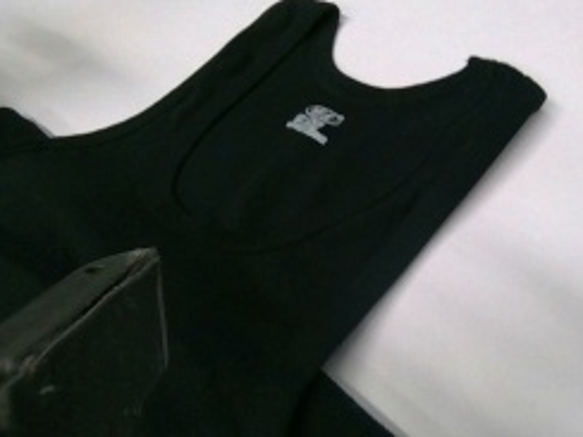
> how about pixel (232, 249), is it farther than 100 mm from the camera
Yes
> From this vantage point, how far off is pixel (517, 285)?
About 204 mm
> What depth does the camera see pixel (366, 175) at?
About 259 mm
